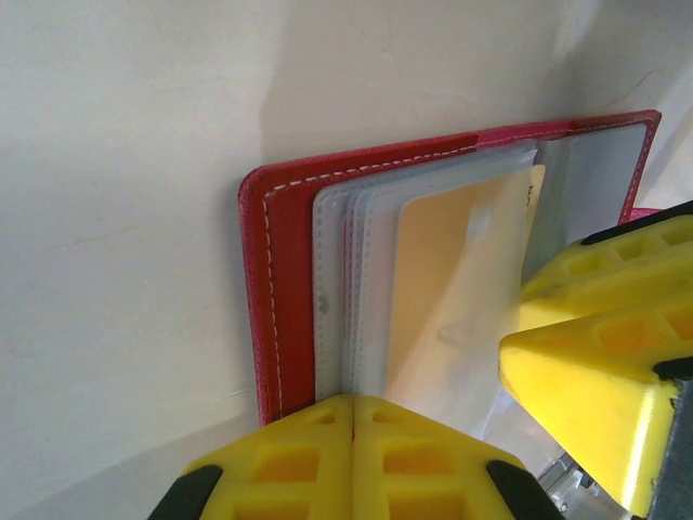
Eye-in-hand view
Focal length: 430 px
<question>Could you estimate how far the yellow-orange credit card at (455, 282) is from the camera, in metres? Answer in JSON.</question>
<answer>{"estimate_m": 0.100}</answer>
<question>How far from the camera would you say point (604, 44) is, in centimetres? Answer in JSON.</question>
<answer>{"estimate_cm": 12.1}</answer>
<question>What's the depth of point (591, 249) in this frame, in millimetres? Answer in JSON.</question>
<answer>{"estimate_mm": 123}</answer>
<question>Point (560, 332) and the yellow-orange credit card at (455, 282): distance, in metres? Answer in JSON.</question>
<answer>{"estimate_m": 0.027}</answer>
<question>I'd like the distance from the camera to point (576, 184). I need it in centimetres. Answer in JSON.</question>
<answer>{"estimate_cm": 12.7}</answer>
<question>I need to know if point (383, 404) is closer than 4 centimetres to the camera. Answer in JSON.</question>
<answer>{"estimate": false}</answer>
